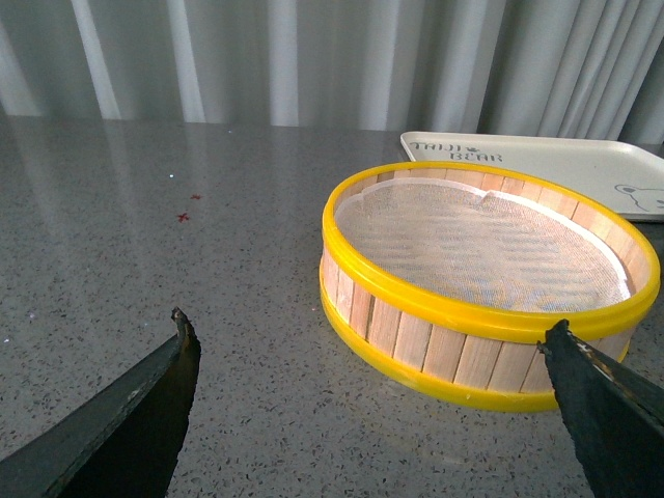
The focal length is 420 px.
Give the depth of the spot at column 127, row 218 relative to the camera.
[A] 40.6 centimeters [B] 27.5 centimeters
[A] 40.6 centimeters
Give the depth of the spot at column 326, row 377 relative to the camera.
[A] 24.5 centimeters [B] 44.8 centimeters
[A] 24.5 centimeters
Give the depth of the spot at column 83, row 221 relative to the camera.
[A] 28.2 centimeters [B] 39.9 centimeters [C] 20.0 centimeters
[B] 39.9 centimeters
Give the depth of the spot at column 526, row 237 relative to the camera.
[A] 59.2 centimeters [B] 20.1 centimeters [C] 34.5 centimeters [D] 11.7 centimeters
[C] 34.5 centimeters
